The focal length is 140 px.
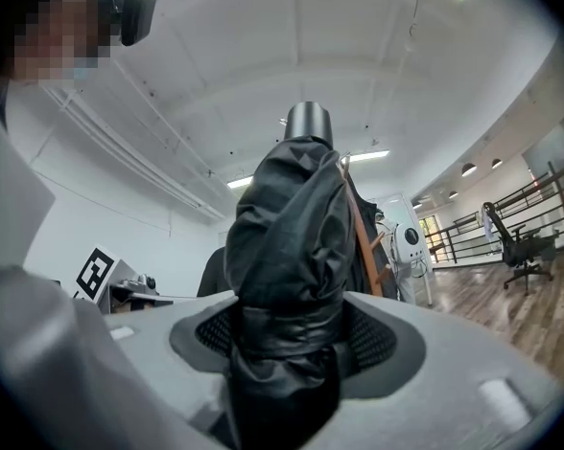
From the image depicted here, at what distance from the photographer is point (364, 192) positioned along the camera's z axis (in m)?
3.615

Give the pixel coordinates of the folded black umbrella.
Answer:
(293, 225)

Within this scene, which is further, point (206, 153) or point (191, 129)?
point (206, 153)

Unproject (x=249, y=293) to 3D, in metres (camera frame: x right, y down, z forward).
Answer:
(-0.020, 0.042, 0.084)

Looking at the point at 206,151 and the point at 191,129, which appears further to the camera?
the point at 206,151

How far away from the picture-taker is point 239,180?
2.748 meters

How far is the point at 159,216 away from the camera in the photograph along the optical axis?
241.7 cm

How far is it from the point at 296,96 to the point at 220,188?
2.764 meters

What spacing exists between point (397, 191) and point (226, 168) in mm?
4788

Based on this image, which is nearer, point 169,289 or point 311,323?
point 311,323

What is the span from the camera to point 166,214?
2.595 metres

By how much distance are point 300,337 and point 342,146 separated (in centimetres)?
426.6

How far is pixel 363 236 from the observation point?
460 mm

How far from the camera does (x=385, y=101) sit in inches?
81.55

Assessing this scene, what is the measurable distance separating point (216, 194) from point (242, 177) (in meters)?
1.334

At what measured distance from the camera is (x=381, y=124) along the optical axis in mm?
2662

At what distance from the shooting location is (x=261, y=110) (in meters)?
2.307

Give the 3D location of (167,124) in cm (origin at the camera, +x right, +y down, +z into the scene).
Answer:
(-149.5, -127.5, 137.4)
